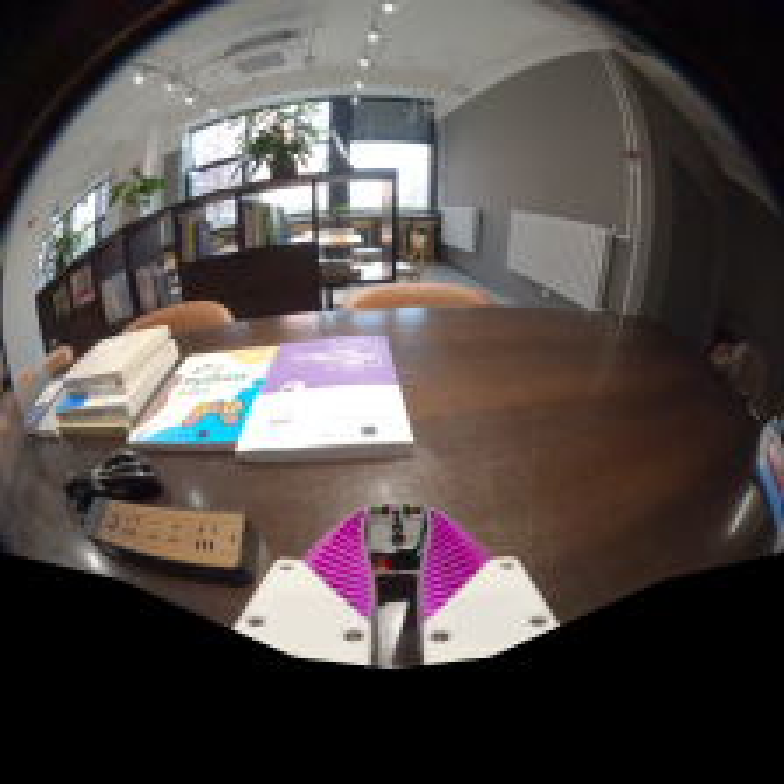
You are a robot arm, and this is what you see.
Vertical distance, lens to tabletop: 24 centimeters
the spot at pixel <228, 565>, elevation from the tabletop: 3 centimeters
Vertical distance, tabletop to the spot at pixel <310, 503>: 0 centimeters
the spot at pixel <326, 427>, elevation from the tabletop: 2 centimeters
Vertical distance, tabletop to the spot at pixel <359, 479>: 0 centimeters
